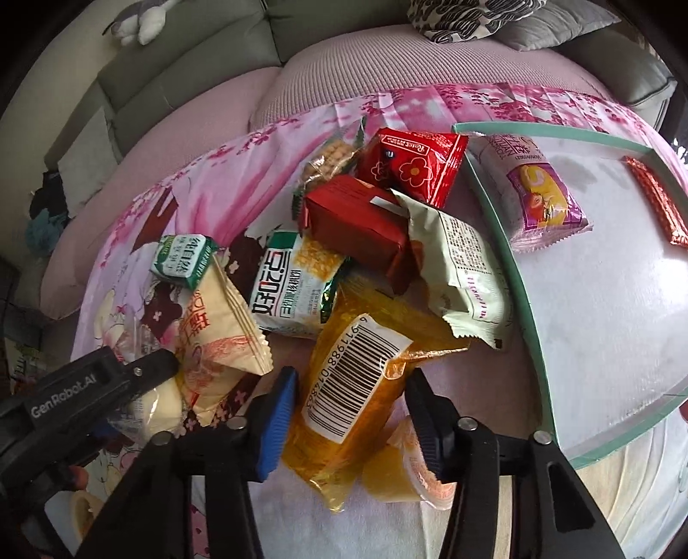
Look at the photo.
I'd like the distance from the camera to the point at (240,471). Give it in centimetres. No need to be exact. 5 centimetres or so.
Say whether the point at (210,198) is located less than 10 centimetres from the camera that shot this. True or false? false
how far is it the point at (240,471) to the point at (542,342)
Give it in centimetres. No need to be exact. Just about 15 centimetres.
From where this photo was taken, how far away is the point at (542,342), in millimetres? 118 millimetres from the camera.
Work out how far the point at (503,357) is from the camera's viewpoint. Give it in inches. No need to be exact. About 5 inches.
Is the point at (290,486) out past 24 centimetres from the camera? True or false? false
